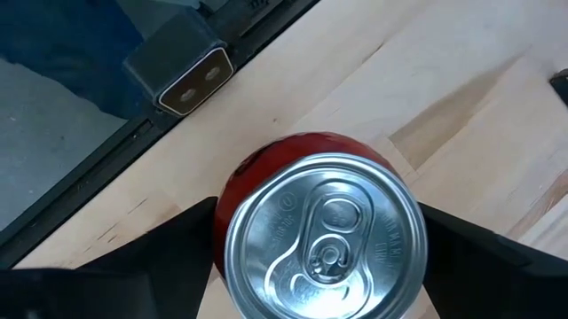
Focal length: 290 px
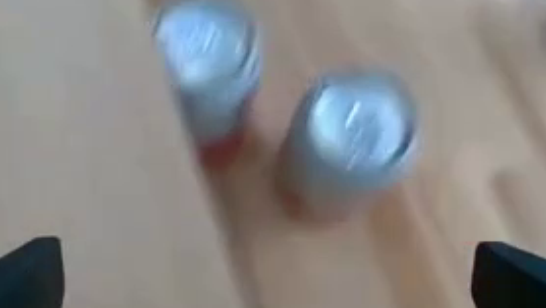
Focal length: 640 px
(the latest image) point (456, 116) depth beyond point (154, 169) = 184 mm.
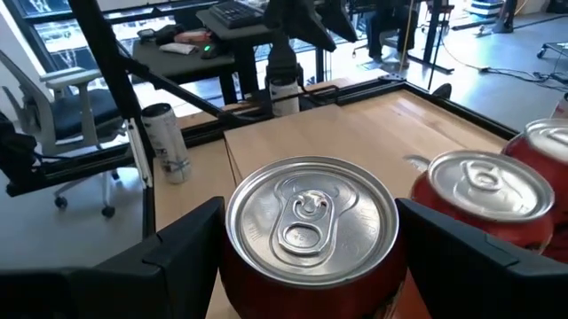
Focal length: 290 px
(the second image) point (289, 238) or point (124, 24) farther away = Point (289, 238).
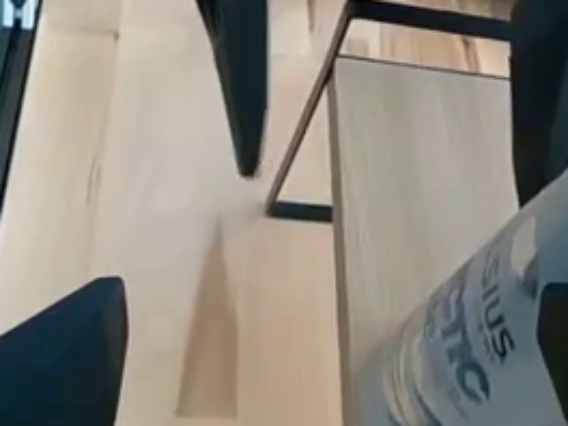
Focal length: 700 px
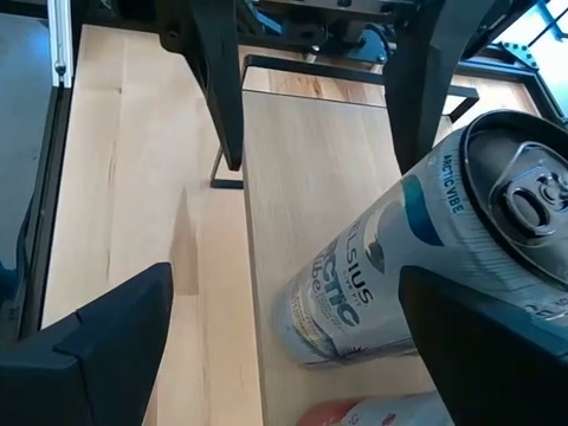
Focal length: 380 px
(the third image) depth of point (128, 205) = 1783 mm.
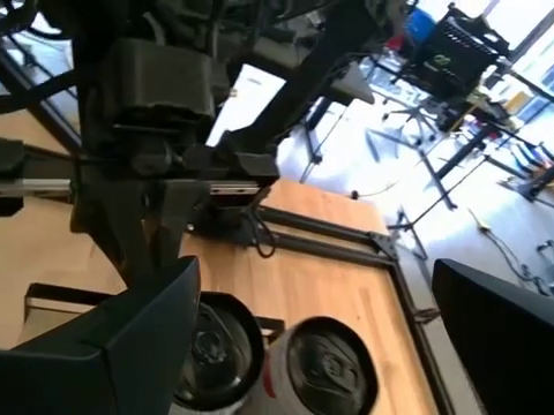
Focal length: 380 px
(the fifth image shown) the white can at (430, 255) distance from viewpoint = 107 mm.
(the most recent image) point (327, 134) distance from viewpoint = 2977 mm.
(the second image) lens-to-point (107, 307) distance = 257 mm.
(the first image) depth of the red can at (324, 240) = 76 mm.
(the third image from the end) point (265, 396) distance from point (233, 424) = 23 mm.
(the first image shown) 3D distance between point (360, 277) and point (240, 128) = 137 mm.
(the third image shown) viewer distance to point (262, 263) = 79 mm.
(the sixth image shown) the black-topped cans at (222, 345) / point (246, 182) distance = 123 mm.
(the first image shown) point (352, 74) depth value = 197 mm.
